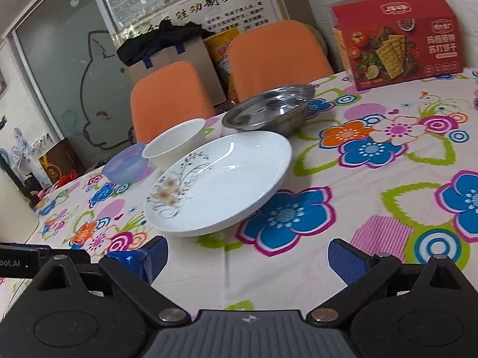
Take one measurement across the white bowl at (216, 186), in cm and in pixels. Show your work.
Real size: about 17.2 cm
Edge pixels: (150, 223), (290, 144)
Apparent size = sqrt((290 - 150)^2 + (223 - 144)^2) = 161 px
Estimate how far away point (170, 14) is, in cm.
119.3
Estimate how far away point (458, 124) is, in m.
0.24
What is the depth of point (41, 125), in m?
1.52
